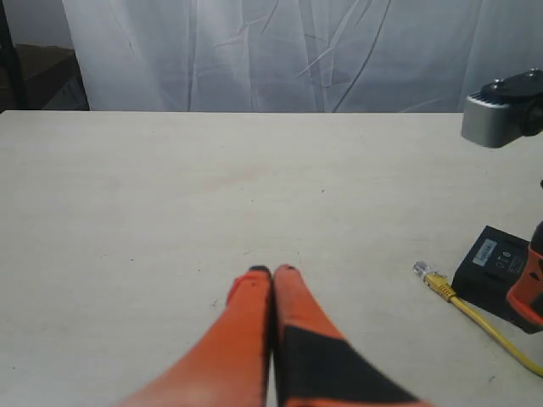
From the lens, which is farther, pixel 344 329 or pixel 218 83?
pixel 218 83

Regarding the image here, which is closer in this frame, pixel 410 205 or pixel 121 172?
pixel 410 205

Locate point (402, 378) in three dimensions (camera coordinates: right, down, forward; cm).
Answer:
(9.3, 13.6, 29.7)

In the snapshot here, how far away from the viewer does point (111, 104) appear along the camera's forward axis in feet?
2.621

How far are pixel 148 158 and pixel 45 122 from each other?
0.214m

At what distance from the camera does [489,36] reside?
0.757 m

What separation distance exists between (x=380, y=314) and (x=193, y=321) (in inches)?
6.00

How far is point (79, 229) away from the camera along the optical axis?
432 millimetres

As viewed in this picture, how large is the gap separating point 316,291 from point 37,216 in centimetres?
30.6

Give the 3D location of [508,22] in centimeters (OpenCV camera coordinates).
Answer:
(42.1, -28.6, 74.4)

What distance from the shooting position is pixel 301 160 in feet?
1.829

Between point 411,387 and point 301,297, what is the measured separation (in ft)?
0.798

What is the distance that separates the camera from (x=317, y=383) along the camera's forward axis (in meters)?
0.065

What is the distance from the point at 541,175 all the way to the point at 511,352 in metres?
0.299

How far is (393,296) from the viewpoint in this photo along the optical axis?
35.9 cm

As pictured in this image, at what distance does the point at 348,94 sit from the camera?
2.685ft

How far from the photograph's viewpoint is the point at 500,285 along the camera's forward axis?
0.333m

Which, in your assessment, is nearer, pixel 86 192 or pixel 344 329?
pixel 344 329

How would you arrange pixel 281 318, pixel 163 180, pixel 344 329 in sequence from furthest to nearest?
pixel 163 180 → pixel 344 329 → pixel 281 318

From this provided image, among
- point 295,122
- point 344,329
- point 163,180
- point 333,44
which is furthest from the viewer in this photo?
point 333,44

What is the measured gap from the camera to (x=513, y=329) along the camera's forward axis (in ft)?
1.084

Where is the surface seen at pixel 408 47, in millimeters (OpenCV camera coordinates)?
(253, -250, 769)

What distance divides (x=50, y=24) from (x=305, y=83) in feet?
1.809
